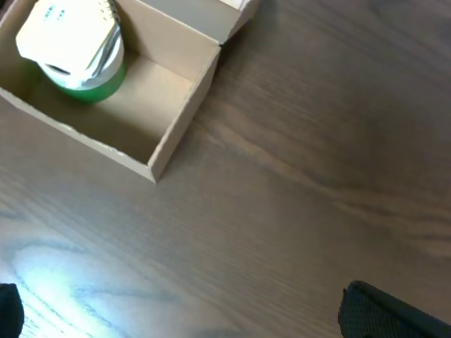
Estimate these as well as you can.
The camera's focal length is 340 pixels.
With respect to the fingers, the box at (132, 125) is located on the left.
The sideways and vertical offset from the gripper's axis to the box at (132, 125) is 5.7 cm left and 3.1 cm down.
